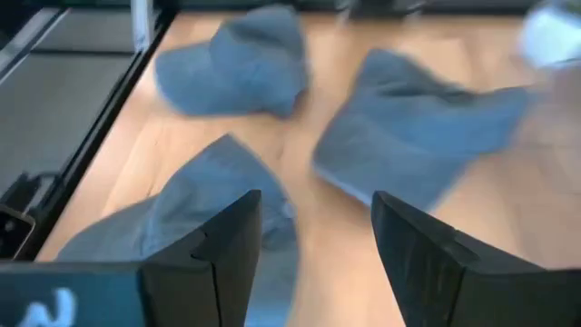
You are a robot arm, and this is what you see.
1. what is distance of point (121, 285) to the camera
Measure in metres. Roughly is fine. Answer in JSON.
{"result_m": 0.03}
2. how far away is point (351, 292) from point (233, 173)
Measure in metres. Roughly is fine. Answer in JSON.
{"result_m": 0.15}
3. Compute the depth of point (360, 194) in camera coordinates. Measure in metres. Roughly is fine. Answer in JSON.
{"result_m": 0.27}
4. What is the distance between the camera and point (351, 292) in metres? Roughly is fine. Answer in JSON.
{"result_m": 0.26}
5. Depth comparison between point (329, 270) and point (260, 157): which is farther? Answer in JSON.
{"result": "point (260, 157)"}
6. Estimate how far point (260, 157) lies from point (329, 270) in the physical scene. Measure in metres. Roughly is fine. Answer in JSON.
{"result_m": 0.15}
